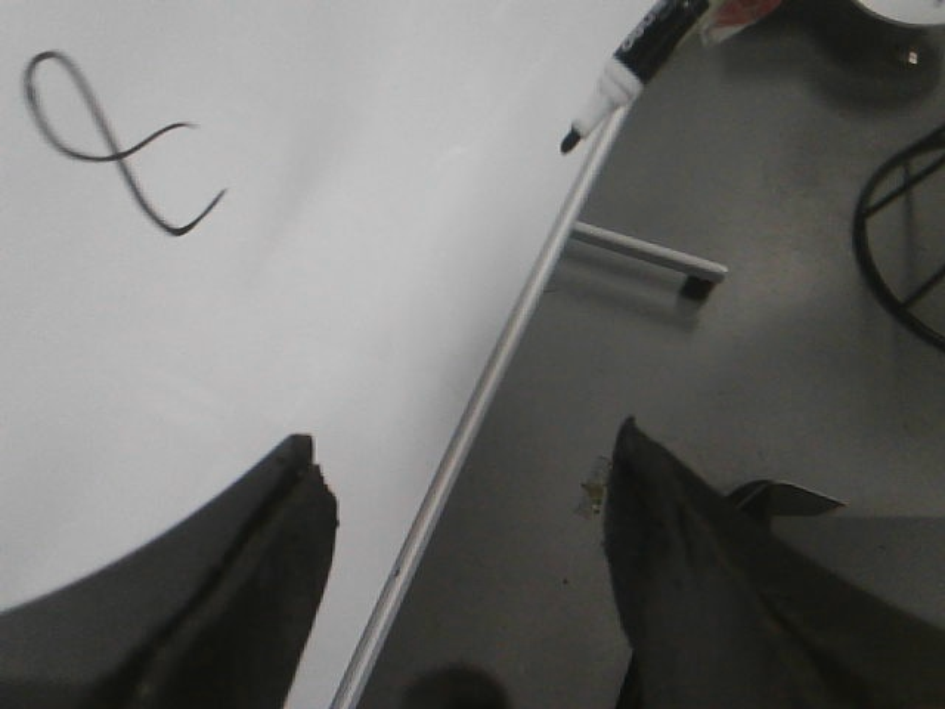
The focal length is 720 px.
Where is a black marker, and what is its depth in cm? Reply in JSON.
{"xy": [651, 43], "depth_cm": 21.6}
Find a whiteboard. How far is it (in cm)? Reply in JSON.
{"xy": [375, 139], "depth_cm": 39.7}
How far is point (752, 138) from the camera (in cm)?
140.5
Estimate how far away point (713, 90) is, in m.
1.46
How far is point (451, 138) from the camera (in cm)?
44.0
